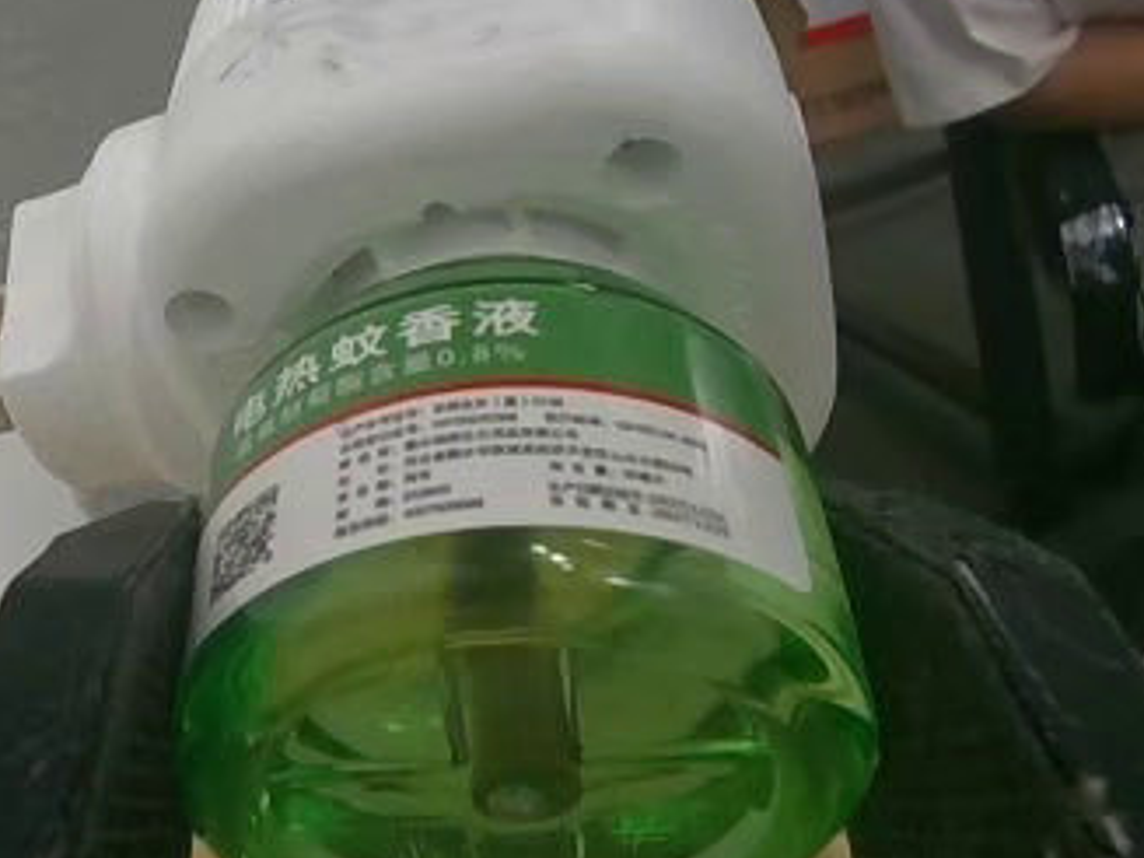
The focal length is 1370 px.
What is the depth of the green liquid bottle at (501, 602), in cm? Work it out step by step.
Actual span ≈ 3.6 cm
Edges: (197, 602), (844, 602)
Span in the image = 844 − 197 = 647 px
Depth = focal length × actual span ÷ span in the image = 1370 × 3.6 ÷ 647 = 7.6 cm
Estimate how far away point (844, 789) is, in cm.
7.8
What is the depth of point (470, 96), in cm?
9.0
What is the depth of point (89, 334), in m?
0.11
